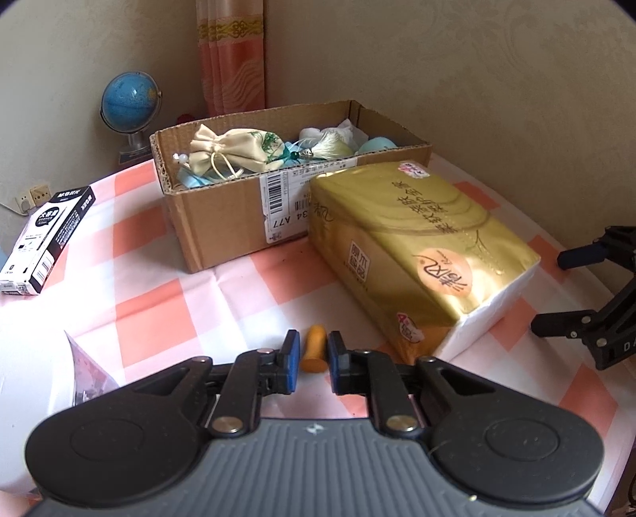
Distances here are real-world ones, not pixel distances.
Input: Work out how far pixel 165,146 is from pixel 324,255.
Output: 18.9 cm
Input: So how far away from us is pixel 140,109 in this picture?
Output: 72.3 cm
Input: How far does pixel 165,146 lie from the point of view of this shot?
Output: 24.3 cm
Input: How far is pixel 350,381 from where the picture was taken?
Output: 10.1 cm
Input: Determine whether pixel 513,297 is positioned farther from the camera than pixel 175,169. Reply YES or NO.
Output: NO
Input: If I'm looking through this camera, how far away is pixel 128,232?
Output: 24.0 cm
